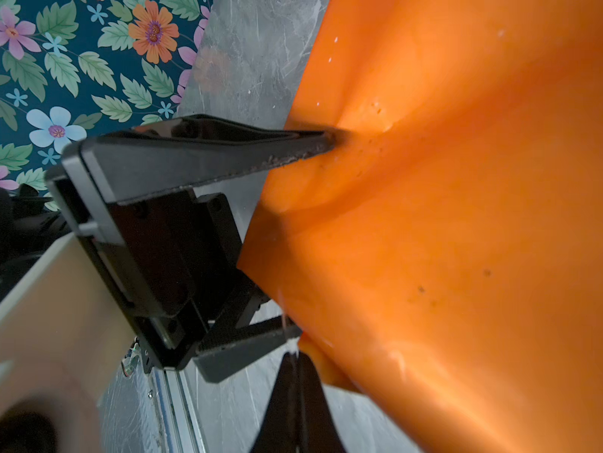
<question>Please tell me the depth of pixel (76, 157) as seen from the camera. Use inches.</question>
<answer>3.1 inches</answer>
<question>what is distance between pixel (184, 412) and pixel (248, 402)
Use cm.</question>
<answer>12.4 centimeters</answer>
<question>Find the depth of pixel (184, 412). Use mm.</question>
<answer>284 millimeters</answer>
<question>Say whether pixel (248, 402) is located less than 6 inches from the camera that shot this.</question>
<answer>no</answer>
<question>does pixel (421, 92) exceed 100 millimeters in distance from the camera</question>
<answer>no</answer>
